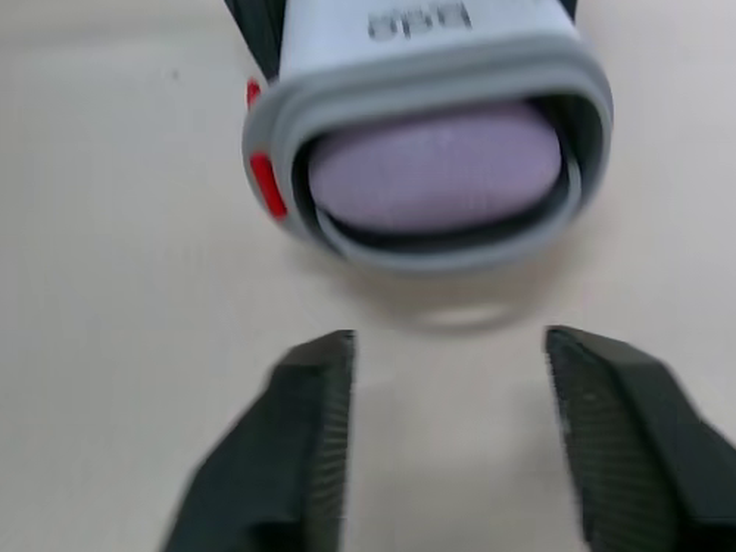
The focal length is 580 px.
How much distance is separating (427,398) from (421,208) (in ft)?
0.12

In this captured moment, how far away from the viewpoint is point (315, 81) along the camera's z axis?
0.346 feet

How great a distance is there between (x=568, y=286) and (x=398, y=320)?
0.124ft

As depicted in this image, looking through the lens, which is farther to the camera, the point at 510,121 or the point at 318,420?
the point at 510,121

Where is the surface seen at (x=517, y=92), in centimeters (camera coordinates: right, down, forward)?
(2.7, -3.3, 10.3)

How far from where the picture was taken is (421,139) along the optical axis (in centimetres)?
10.7

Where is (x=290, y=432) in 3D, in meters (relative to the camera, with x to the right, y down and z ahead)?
(-0.009, 0.019, 0.068)

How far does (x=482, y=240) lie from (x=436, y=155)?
0.061ft

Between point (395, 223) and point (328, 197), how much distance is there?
14mm

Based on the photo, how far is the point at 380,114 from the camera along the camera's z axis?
0.10 meters

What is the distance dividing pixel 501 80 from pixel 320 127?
0.03m

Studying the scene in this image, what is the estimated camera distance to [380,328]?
0.405 feet

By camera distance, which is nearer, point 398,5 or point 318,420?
point 318,420

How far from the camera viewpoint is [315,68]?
0.11 m

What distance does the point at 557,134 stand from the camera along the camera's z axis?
0.11 metres

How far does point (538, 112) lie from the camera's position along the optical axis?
0.358 feet

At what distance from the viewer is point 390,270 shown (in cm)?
11.3

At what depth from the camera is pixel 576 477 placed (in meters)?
0.08

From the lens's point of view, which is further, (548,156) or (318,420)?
(548,156)

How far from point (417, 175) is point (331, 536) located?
0.210ft

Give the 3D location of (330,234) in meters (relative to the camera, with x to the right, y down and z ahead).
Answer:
(-0.007, -0.008, 0.117)
